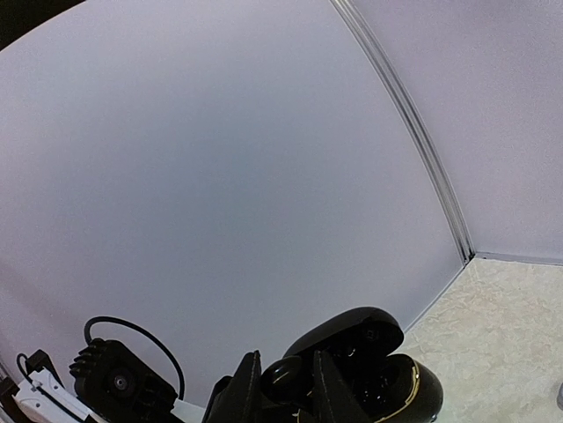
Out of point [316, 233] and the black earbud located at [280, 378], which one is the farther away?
Point [316, 233]
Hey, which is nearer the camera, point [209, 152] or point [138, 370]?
Point [138, 370]
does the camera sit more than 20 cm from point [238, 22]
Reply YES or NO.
YES
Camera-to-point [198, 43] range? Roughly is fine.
49 cm
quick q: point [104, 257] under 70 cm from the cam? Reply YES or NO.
YES
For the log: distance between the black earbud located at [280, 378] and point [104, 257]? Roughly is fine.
45 cm
